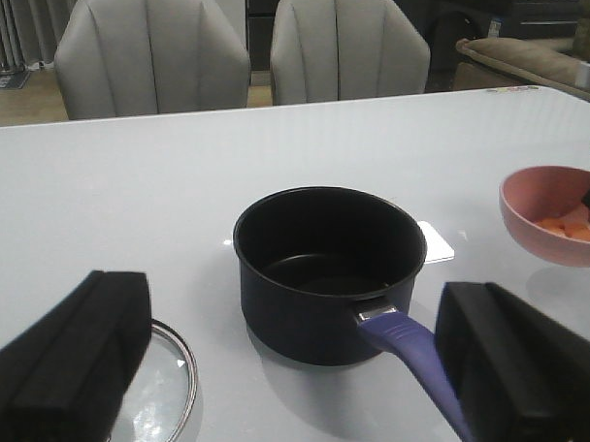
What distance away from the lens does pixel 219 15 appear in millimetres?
1262

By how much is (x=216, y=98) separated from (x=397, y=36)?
548mm

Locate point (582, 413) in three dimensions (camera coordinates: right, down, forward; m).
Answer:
(0.041, 0.027, 0.070)

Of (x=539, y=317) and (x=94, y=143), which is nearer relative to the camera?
(x=539, y=317)

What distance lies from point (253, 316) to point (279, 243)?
0.113 metres

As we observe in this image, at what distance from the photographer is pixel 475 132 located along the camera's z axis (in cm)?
85.3

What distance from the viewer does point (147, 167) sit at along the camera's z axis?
70.7cm

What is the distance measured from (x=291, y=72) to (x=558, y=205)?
92.0 cm

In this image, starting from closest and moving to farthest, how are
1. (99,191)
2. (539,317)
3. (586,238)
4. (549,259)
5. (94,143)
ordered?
1. (539,317)
2. (549,259)
3. (586,238)
4. (99,191)
5. (94,143)

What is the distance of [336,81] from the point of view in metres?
1.419

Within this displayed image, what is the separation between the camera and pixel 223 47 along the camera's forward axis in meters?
1.241

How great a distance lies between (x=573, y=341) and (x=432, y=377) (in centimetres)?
22.2

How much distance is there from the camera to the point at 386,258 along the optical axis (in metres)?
0.480

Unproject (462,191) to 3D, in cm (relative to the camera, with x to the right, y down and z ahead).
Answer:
(23.6, -4.2, 67.1)

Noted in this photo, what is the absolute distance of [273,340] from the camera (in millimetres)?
410

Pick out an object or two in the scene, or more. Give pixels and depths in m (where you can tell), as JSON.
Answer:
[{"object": "pot", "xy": [327, 269], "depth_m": 0.513}, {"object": "glass lid", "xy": [164, 385]}]

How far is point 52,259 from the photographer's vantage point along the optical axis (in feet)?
1.717

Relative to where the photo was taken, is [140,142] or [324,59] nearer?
[140,142]
